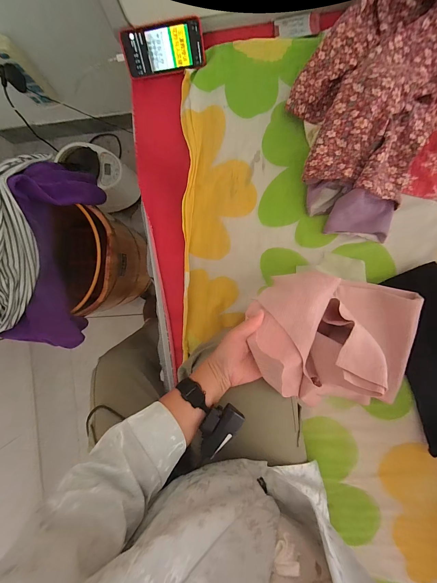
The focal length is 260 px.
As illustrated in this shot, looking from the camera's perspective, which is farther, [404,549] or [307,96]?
[404,549]

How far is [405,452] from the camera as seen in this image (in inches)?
23.09

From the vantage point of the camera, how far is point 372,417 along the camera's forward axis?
1.735 ft

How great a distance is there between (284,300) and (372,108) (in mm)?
336

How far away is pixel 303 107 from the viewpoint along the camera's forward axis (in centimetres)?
47.4

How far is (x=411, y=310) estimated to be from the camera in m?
0.451

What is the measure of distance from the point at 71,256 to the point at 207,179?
20.46 inches

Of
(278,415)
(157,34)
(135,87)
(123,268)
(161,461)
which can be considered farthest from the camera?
(123,268)

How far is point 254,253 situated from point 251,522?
41.3cm

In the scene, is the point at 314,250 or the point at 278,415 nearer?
the point at 278,415

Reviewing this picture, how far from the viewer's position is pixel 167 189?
1.726 feet

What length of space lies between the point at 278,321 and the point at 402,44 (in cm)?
50.0

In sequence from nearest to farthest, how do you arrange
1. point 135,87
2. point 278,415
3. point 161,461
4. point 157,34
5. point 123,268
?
point 161,461
point 278,415
point 157,34
point 135,87
point 123,268

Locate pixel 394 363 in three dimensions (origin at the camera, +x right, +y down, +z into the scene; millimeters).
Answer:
(317, 129, 477)

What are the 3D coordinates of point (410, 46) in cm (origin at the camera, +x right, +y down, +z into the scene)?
(31.6, -40.2, 43.5)

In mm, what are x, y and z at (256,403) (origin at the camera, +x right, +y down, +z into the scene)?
(61, 178, 420)

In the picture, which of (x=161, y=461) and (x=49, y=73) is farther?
(x=49, y=73)

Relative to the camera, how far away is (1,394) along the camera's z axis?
1.084 m

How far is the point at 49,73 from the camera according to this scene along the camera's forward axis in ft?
2.480

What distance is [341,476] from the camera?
0.534 metres

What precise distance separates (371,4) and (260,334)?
58.3 centimetres

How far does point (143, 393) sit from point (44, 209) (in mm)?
454

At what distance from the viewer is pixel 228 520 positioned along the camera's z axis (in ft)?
0.787
